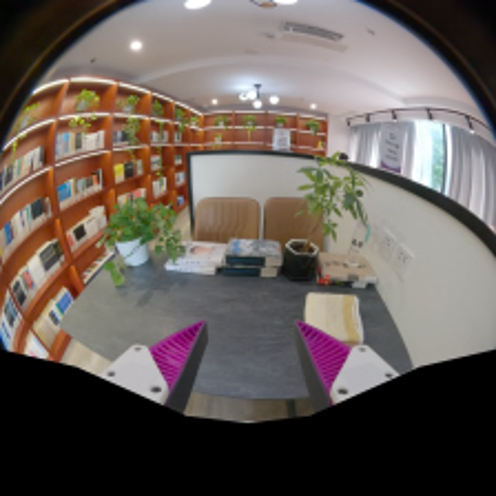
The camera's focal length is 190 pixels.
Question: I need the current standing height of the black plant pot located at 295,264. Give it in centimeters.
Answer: Roughly 11.1 centimetres.

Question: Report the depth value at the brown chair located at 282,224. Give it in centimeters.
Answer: Roughly 123.1 centimetres.

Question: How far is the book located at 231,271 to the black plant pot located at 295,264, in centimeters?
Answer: Roughly 23.7 centimetres.

